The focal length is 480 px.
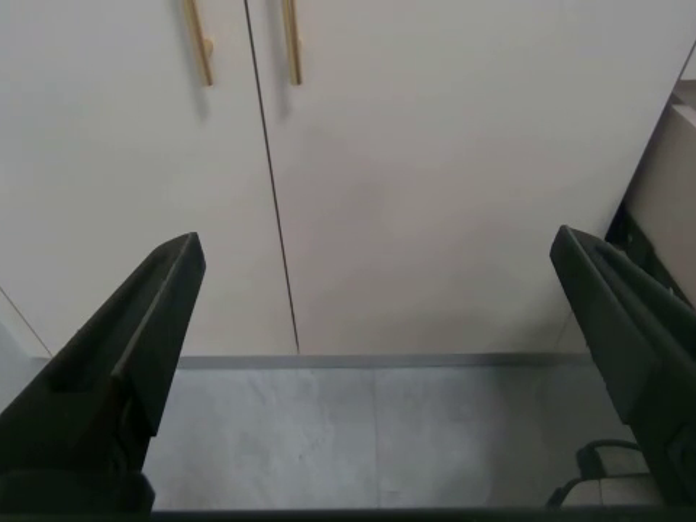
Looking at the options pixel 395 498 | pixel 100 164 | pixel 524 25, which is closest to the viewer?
pixel 524 25

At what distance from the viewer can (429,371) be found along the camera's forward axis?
2.935 feet

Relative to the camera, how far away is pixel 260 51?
435mm

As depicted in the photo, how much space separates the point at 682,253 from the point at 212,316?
0.60 metres

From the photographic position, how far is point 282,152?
0.51 m

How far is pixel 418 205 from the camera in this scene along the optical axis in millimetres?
565

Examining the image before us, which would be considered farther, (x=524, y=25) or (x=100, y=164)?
(x=100, y=164)

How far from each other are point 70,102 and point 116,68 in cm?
6.6

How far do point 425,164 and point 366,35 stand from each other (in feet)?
0.51

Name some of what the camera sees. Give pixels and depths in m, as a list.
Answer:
- grey floor [376, 434]: 0.805 m

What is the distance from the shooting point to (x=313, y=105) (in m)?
0.47

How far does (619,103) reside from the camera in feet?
1.57

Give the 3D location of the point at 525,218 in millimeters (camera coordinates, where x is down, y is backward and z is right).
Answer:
(-53, -580, 219)

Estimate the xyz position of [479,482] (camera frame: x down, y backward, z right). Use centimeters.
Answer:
(35.0, -73.8, 20.8)

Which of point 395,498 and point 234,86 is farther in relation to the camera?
point 395,498

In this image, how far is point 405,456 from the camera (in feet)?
2.54

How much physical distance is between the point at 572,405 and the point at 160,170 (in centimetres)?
77.0

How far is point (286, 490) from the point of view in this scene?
736 millimetres
